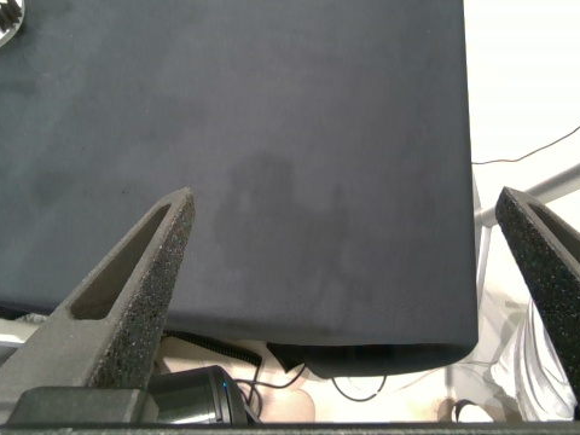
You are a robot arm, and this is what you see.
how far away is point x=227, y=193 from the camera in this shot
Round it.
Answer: Around 40 centimetres
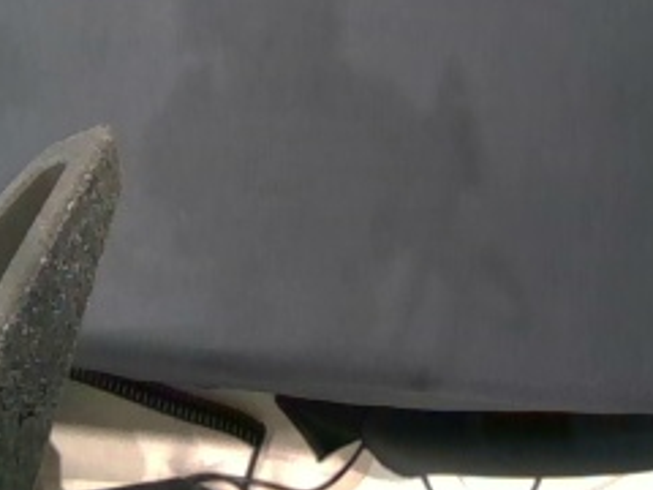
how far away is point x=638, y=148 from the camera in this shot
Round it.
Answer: Around 39 centimetres
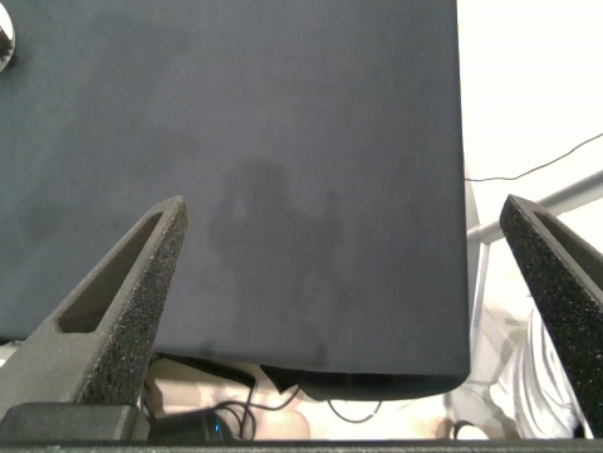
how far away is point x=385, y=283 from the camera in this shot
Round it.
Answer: Around 43 centimetres
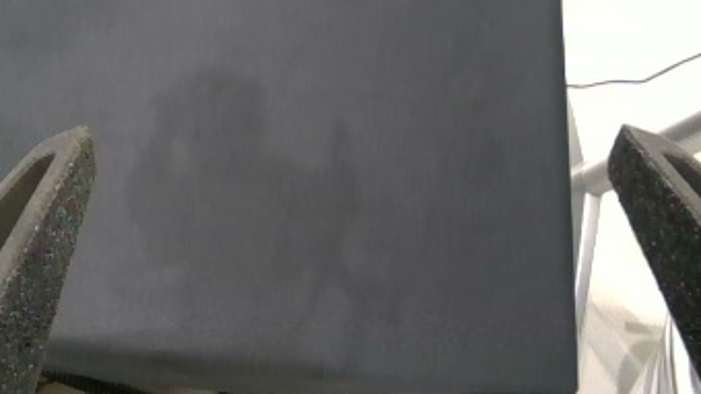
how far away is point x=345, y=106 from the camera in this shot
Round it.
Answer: Around 43 centimetres
